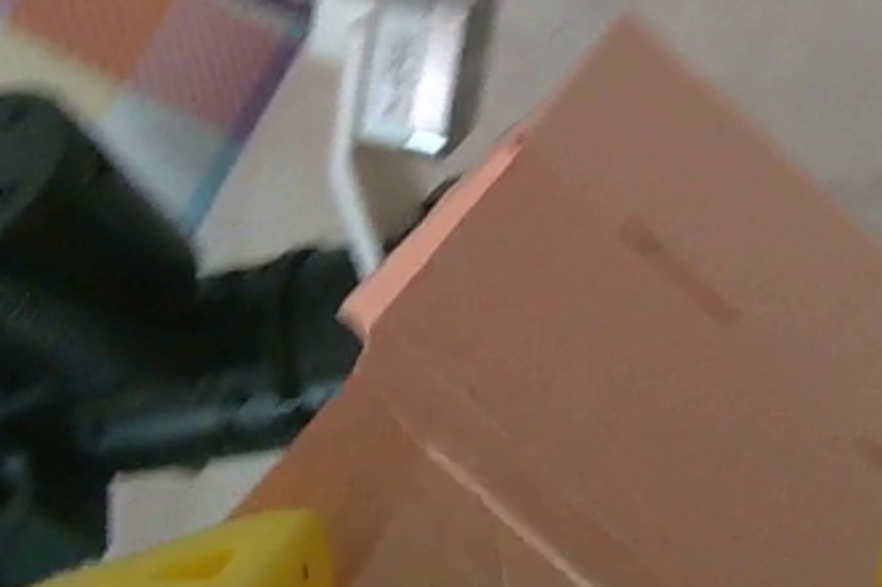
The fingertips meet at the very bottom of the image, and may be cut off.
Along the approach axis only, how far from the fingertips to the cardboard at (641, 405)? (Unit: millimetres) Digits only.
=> 51
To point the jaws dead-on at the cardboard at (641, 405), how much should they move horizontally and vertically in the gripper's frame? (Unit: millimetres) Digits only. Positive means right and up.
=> (+6, -23)
